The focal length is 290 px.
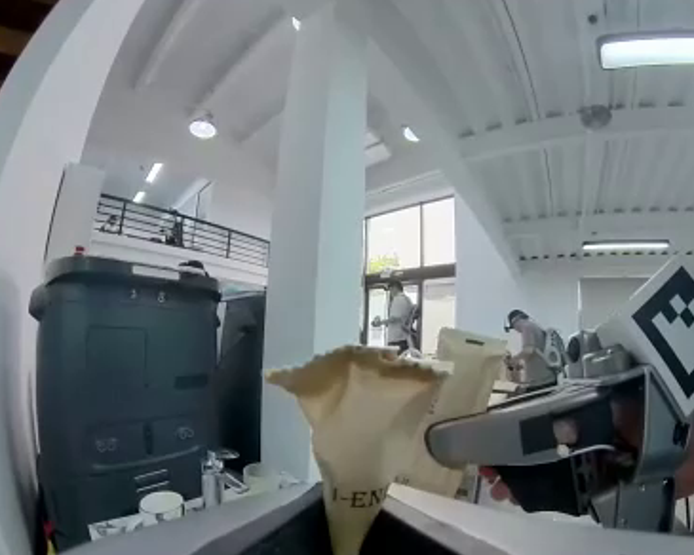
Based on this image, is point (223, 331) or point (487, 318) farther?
point (487, 318)

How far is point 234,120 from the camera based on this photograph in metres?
4.929

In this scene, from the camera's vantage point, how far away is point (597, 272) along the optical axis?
14.394 feet

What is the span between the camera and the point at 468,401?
0.553ft

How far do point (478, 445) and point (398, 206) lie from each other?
22.226ft

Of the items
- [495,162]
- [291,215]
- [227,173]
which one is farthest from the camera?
[227,173]

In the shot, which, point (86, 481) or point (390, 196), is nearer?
point (86, 481)

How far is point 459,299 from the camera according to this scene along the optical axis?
550.7 centimetres

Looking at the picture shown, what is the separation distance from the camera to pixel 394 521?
0.211 ft

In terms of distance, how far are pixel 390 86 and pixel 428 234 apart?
194.35 inches

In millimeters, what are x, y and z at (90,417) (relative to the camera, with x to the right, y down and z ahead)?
(-642, 313, 505)

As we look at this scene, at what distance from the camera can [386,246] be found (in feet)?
22.209

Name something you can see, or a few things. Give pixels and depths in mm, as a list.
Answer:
- white cup (164, 506): 318 mm

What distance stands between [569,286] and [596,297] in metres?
0.561

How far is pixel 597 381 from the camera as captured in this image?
0.128 m

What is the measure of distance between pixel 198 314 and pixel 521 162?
116.04 inches

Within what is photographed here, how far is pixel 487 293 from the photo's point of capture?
207.21 inches

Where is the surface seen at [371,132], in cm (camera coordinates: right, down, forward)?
(44.1, -262.0, 507.0)
